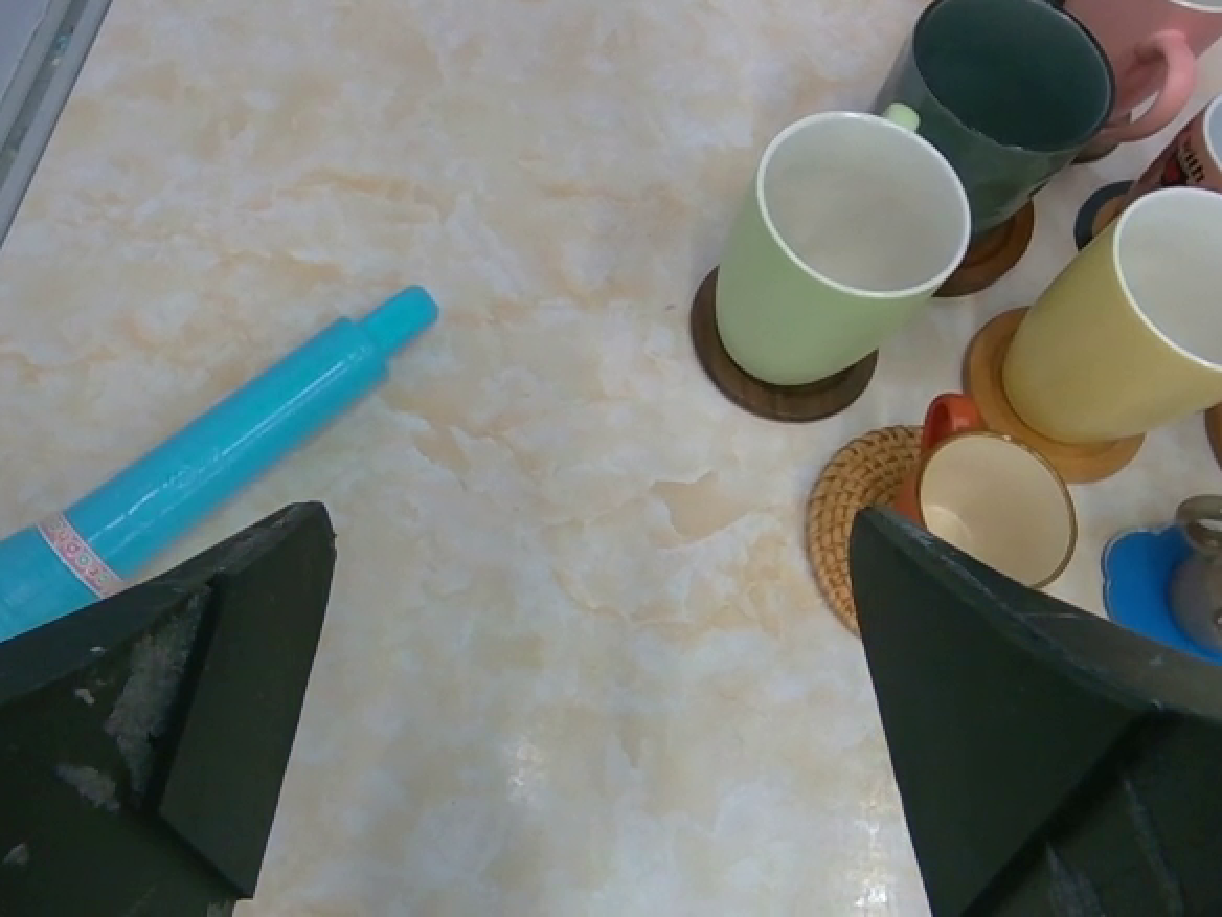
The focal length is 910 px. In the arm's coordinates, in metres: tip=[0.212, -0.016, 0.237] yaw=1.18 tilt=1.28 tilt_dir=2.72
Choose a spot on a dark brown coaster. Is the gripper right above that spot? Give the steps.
Dark brown coaster: at (806, 403)
Where the gripper would land: (520, 693)
Error right in the picture ≈ 0.125 m
Error up in the picture ≈ 0.126 m
Picture right, in the arm's axes = (cos(yaw), sin(yaw)) = (cos(1.18), sin(1.18)) = (0.381, 0.925)
Picture up, in the arm's axes = (-sin(yaw), cos(yaw)) = (-0.925, 0.381)
Move = error right * picture right + error up * picture up = 0.125 * (0.381, 0.925) + 0.126 * (-0.925, 0.381) = (-0.069, 0.164) m
Target = tip + move = (0.212, -0.016) + (-0.069, 0.164) = (0.143, 0.148) m
Distance to move = sqrt((-0.069)^2 + 0.164^2) = 0.178 m
Lined up (within 0.02 m)? 0.178 >= 0.02, so no
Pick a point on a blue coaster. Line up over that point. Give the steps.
Blue coaster: at (1145, 555)
Where the gripper would land: (520, 693)
Error right in the picture ≈ 0.280 m
Error up in the picture ≈ 0.061 m
Picture right, in the arm's axes = (cos(yaw), sin(yaw)) = (cos(1.18), sin(1.18)) = (0.381, 0.925)
Picture up, in the arm's axes = (-sin(yaw), cos(yaw)) = (-0.925, 0.381)
Move = error right * picture right + error up * picture up = 0.280 * (0.381, 0.925) + 0.061 * (-0.925, 0.381) = (0.050, 0.282) m
Target = tip + move = (0.212, -0.016) + (0.050, 0.282) = (0.262, 0.266) m
Distance to move = sqrt(0.050^2 + 0.282^2) = 0.286 m
Lined up to begin with (within 0.02 m)? 0.286 >= 0.02, so no
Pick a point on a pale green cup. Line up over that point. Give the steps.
Pale green cup: at (848, 235)
Where the gripper would land: (520, 693)
Error right in the picture ≈ 0.131 m
Error up in the picture ≈ 0.181 m
Picture right, in the arm's axes = (cos(yaw), sin(yaw)) = (cos(1.18), sin(1.18)) = (0.381, 0.925)
Picture up, in the arm's axes = (-sin(yaw), cos(yaw)) = (-0.925, 0.381)
Move = error right * picture right + error up * picture up = 0.131 * (0.381, 0.925) + 0.181 * (-0.925, 0.381) = (-0.118, 0.190) m
Target = tip + move = (0.212, -0.016) + (-0.118, 0.190) = (0.094, 0.174) m
Distance to move = sqrt((-0.118)^2 + 0.190^2) = 0.224 m
Lined up to begin with (within 0.02 m)? 0.224 >= 0.02, so no
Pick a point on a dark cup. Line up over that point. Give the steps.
Dark cup: at (1003, 68)
Where the gripper would land: (520, 693)
Error right in the picture ≈ 0.212 m
Error up in the picture ≈ 0.270 m
Picture right, in the arm's axes = (cos(yaw), sin(yaw)) = (cos(1.18), sin(1.18)) = (0.381, 0.925)
Picture up, in the arm's axes = (-sin(yaw), cos(yaw)) = (-0.925, 0.381)
Move = error right * picture right + error up * picture up = 0.212 * (0.381, 0.925) + 0.270 * (-0.925, 0.381) = (-0.169, 0.299) m
Target = tip + move = (0.212, -0.016) + (-0.169, 0.299) = (0.043, 0.283) m
Distance to move = sqrt((-0.169)^2 + 0.299^2) = 0.343 m
Lined up to begin with (within 0.02 m)? 0.343 >= 0.02, so no
